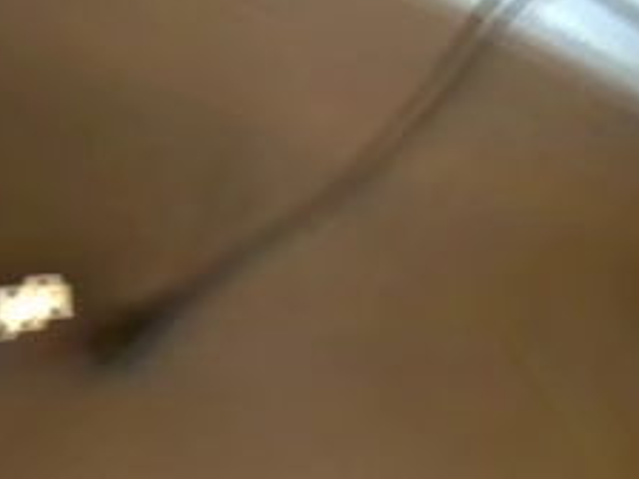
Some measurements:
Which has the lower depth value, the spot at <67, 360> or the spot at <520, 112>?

spot at <67, 360>

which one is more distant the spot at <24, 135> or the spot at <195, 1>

spot at <195, 1>

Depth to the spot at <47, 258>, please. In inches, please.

15.8

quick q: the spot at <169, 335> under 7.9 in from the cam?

No

